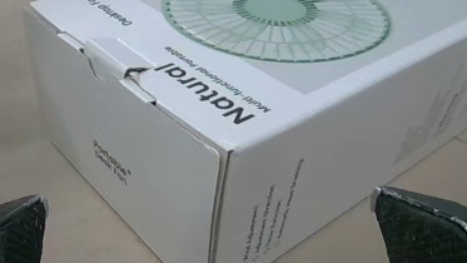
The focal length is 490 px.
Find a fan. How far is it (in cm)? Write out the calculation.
Pixel: (266, 14)
Endpoints: (162, 5), (390, 24)
Span in pixels = √((390 - 162)² + (24 - 5)²) = 229 px
Actual span ≈ 10.8 cm
Depth = focal length × actual span / span in pixels = 490 × 10.8 / 229 = 23.1 cm
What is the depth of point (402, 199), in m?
0.091
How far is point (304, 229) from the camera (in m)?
0.228
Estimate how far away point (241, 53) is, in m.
0.208
